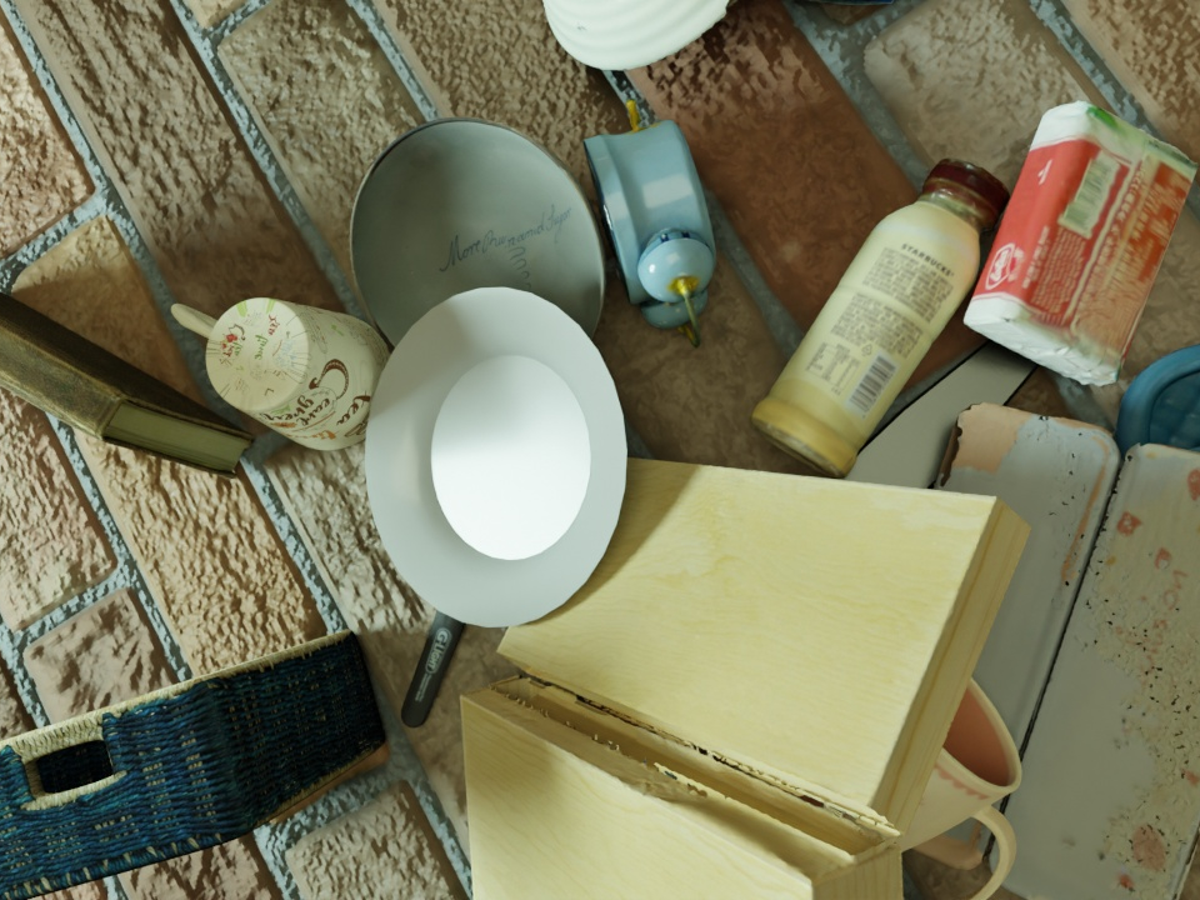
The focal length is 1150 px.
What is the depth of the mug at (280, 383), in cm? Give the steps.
Opposite edges: (171, 308), (381, 372)
Physical size ≈ 12.1 cm
Size in pixels = √((381 - 171)² + (372 - 308)²) = 220 px
Depth = focal length × physical size / size in pixels = 1150 × 12.1 / 220 = 63.2 cm
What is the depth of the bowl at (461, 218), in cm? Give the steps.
Opposite edges: (350, 243), (602, 245)
Physical size ≈ 13.5 cm
Size in pixels = √((602 - 350)² + (245 - 243)²) = 252 px
Depth = focal length × physical size / size in pixels = 1150 × 13.5 / 252 = 61.6 cm
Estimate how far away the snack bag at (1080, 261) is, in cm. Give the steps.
Opposite edges: (1129, 122), (1033, 362)
Physical size ≈ 12.3 cm
Size in pixels = √((1129 - 1033)² + (362 - 122)²) = 258 px
Depth = focal length × physical size / size in pixels = 1150 × 12.3 / 258 = 54.8 cm
